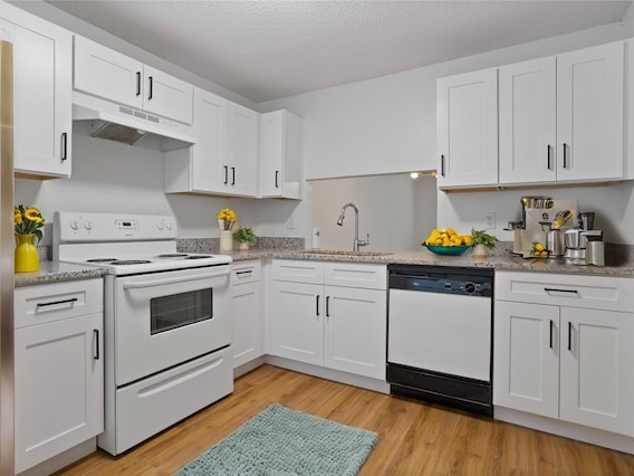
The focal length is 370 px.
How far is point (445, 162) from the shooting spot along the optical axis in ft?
8.72

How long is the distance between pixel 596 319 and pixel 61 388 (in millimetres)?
2656

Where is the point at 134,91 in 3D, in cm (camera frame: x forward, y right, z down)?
(237, -117, -94)

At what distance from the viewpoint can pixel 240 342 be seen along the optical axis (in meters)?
2.78

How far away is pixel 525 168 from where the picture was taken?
2388 mm

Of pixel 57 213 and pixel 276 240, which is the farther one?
pixel 276 240

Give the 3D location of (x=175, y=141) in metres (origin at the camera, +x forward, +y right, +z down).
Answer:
(2.69, -1.03, -0.70)

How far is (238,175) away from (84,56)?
4.51 feet

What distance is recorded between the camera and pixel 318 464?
1796 mm

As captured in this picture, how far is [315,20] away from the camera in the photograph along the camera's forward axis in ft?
7.73

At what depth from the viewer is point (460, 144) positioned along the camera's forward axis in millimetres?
2591

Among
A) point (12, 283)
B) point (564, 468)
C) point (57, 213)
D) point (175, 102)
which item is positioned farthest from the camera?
point (175, 102)

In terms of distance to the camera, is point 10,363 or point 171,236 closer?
point 10,363

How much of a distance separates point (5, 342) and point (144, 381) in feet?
2.76

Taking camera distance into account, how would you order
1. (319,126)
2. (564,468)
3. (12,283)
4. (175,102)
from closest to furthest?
(12,283), (564,468), (175,102), (319,126)

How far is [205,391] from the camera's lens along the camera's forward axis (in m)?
2.34

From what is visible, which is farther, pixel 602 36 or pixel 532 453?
pixel 602 36

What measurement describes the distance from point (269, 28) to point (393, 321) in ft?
6.99

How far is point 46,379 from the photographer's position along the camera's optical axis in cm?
164

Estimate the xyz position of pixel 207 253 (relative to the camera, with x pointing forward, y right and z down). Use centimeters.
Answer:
(311, -93, 13)

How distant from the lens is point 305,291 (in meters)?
2.87

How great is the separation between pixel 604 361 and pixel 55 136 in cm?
312

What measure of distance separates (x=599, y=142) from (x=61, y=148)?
10.0 feet
